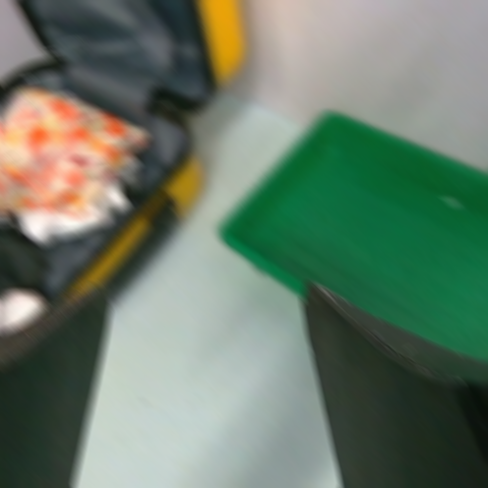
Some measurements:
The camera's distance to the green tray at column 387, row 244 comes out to fifty centimetres.
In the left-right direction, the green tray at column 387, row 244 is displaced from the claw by twenty-three centimetres right.
